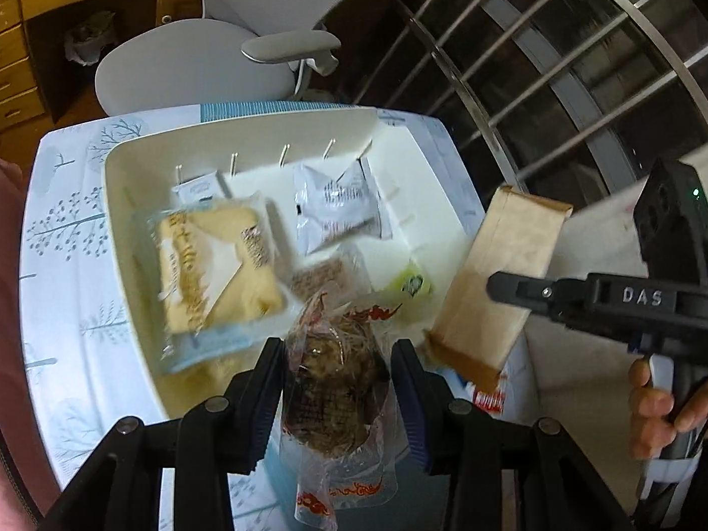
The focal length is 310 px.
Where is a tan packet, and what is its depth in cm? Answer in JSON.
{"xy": [489, 317], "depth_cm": 17.8}
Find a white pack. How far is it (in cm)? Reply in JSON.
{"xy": [336, 211], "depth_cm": 30.1}
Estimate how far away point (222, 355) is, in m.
0.211
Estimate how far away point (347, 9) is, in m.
0.604
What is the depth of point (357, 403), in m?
0.098
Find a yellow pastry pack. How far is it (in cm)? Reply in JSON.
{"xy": [211, 271], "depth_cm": 22.9}
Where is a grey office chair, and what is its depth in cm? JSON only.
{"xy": [216, 50], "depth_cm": 60.3}
